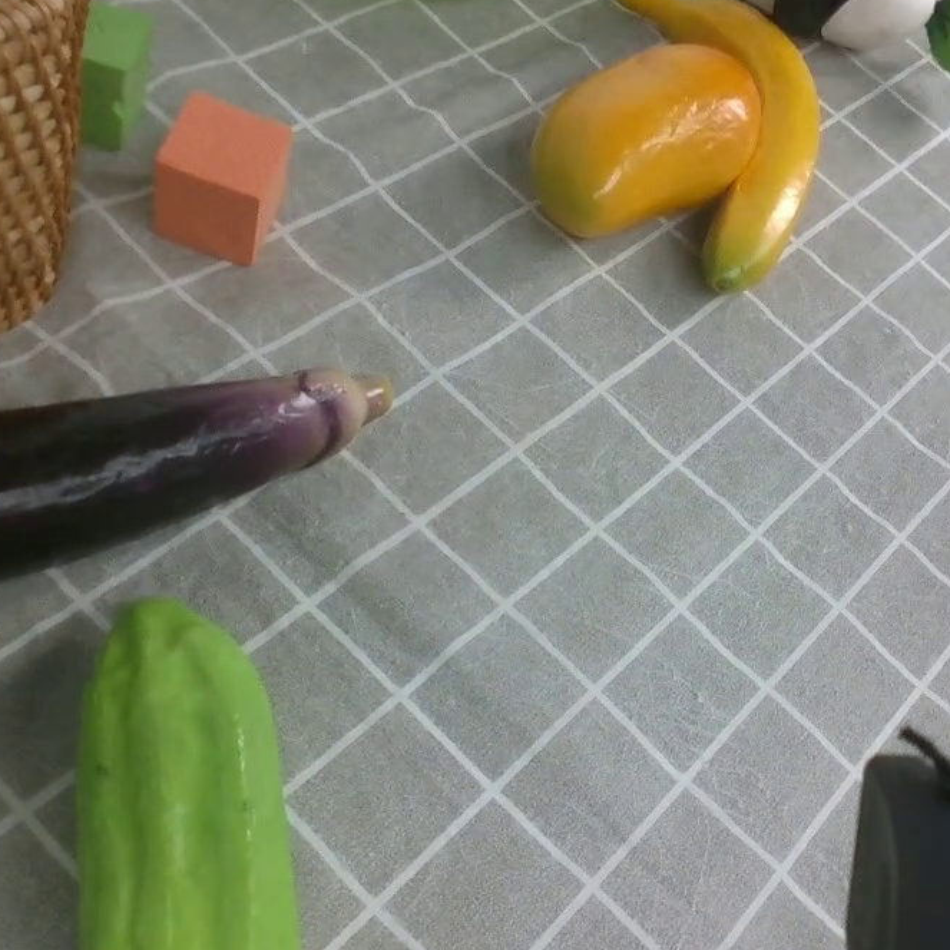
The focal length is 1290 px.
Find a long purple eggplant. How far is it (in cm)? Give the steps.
Position in the image: (9, 489)
Edges: (101, 399), (126, 540)
Apparent span = √((126 - 101)² + (540 - 399)²) = 143 px
Physical span ≈ 3.9 cm
Distance from the camera = focal length · physical span / apparent span = 1290 · 3.9 / 143 = 35.2 cm
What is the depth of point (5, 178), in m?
0.34
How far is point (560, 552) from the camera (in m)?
0.43
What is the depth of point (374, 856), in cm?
35.1
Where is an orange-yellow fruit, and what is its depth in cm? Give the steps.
Position in the image: (645, 142)
Edges: (621, 62), (670, 213)
Apparent span = √((670 - 621)² + (213 - 62)²) = 159 px
Physical span ≈ 6.0 cm
Distance from the camera = focal length · physical span / apparent span = 1290 · 6.0 / 159 = 48.7 cm
